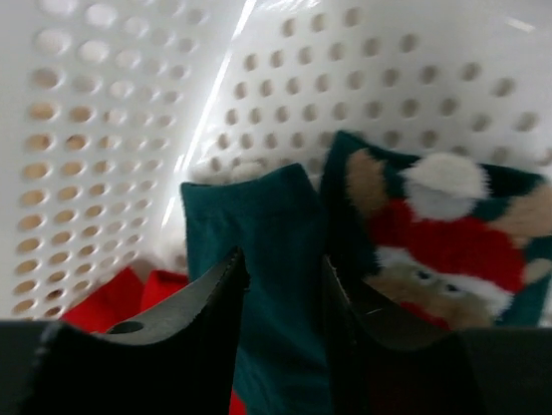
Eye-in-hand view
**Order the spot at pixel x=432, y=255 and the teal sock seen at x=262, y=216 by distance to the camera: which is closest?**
spot at pixel x=432, y=255

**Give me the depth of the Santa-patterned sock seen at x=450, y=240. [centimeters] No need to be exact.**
12

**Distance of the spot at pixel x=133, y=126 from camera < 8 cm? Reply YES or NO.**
NO

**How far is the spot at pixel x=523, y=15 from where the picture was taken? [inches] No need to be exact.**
4

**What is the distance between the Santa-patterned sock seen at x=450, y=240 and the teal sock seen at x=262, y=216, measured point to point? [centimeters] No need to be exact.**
7

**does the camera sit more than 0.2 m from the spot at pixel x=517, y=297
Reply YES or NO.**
NO

